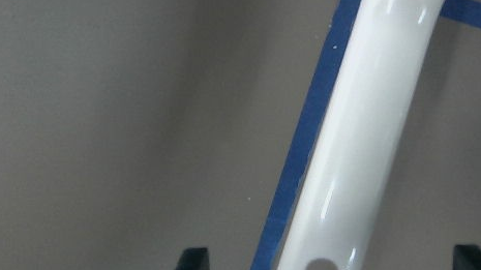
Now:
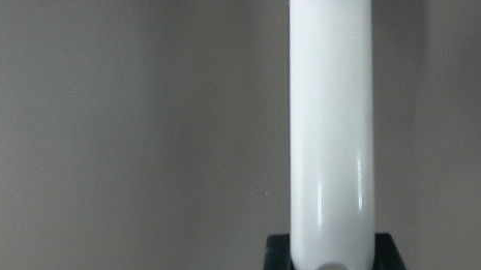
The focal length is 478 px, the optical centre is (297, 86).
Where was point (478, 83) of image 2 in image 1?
[476, 149]
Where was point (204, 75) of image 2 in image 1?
[226, 66]
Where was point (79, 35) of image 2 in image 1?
out of view
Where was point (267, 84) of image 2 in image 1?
[283, 93]
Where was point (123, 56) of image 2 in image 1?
[155, 25]
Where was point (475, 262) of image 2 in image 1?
out of view
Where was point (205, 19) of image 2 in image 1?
[245, 15]
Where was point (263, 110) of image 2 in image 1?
[271, 116]
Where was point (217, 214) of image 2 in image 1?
[193, 203]
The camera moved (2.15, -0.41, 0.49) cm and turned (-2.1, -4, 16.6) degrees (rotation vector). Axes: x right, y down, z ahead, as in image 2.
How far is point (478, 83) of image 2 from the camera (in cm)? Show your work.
Match in image 1: (476, 149)
Lens distortion: small
With the camera's turn undone = (476, 149) rotated by (2.1, 4, -16.6) degrees = (523, 73)
Parallax in x = 523 − 478 = 45 px
Pixels from centre = 523 − 297 = 226 px
Depth = (focal length × move right − pixels from centre × move ahead) / parallax = (478 × 2.15 − 226 × 0.49) / 45 = (1027.7 − 110.74) / 45 = 916.96 / 45 = 20.4 cm
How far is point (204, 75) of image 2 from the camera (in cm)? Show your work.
Match in image 1: (226, 66)
Lens distortion: small
With the camera's turn undone = (226, 66) rotated by (2.1, 4, -16.6) degrees = (254, 65)
Parallax in x = 254 − 204 = 50 px
Pixels from centre = 254 − 297 = -43 px
Depth = (focal length × move right − pixels from centre × move ahead) / parallax = (478 × 2.15 − (-43) × 0.49) / 50 = (1027.7 − (-21.07)) / 50 = 1048.77 / 50 = 21.0 cm
